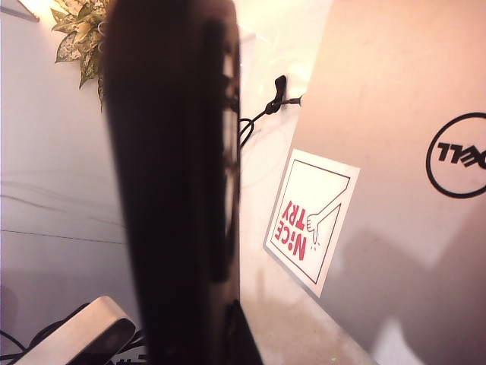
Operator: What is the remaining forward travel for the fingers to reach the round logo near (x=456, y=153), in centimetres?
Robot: 8.3 cm
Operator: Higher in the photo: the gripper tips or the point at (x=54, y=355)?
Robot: the gripper tips
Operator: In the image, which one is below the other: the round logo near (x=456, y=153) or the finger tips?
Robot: the finger tips
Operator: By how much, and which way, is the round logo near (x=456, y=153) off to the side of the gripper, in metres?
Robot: 0.104 m right
